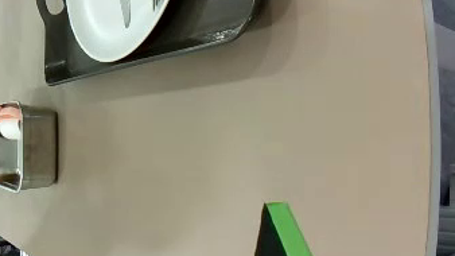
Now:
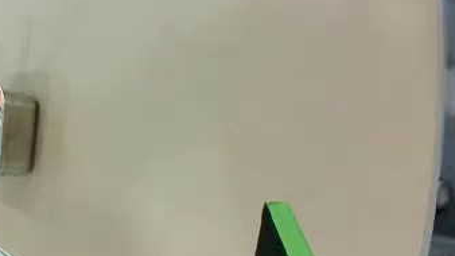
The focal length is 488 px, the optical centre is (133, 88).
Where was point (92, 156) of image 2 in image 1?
[110, 161]
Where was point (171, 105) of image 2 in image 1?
[178, 100]
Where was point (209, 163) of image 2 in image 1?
[218, 154]
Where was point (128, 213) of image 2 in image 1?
[148, 213]
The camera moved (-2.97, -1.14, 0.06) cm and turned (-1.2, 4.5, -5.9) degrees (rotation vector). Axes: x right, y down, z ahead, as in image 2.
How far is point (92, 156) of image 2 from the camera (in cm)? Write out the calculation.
In image 1: (110, 161)
Lens distortion: small
With the camera's turn undone = (110, 161) rotated by (1.2, -4.5, 5.9) degrees = (65, 146)
Disparity in x = 65 − 92 = -27 px
Pixels from centre = 65 − 133 = -68 px
Depth = (focal length × move right − pixels from centre × move ahead) ÷ disparity = (488 × (-2.97) − (-68) × 0.06) ÷ (-27) = (-1449.36 − (-4.08)) ÷ (-27) = -1445.28 ÷ (-27) = 53.5 cm
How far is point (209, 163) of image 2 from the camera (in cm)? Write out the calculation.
In image 1: (218, 154)
Lens distortion: small
With the camera's turn undone = (218, 154) rotated by (1.2, -4.5, 5.9) degrees = (172, 149)
Disparity in x = 172 − 209 = -37 px
Pixels from centre = 172 − 133 = 39 px
Depth = (focal length × move right − pixels from centre × move ahead) ÷ disparity = (488 × (-2.97) − 39 × 0.06) ÷ (-37) = (-1449.36 − 2.34) ÷ (-37) = -1451.7 ÷ (-37) = 39.2 cm
